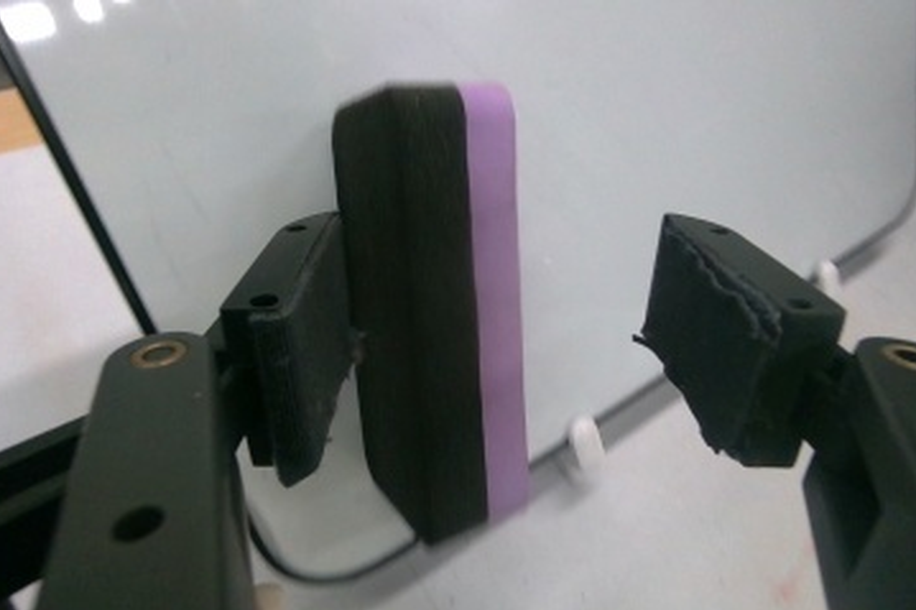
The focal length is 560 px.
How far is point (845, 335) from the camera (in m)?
0.30
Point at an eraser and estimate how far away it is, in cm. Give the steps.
Location: (437, 307)
Edges: (421, 84), (439, 541)
Size in pixels = sqrt((439 - 421)^2 + (541 - 84)^2) = 457 px
Real size ≈ 10.7 cm
Depth = focal length * real size / size in pixels = 560 * 10.7 / 457 = 13.1 cm
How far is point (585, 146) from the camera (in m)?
0.20
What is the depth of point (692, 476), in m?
0.24
